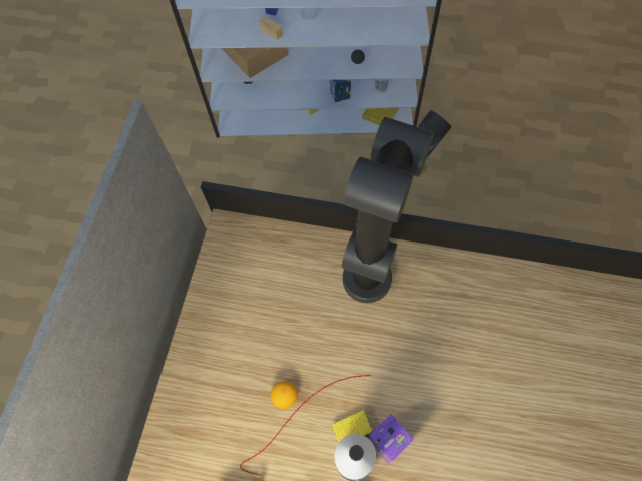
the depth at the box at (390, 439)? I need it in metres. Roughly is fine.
1.3

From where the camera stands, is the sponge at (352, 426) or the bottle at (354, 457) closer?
bottle

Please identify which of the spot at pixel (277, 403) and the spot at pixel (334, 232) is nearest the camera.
spot at pixel (277, 403)

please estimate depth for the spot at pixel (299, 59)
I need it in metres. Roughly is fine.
2.3

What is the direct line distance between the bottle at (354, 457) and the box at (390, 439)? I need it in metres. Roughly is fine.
0.2

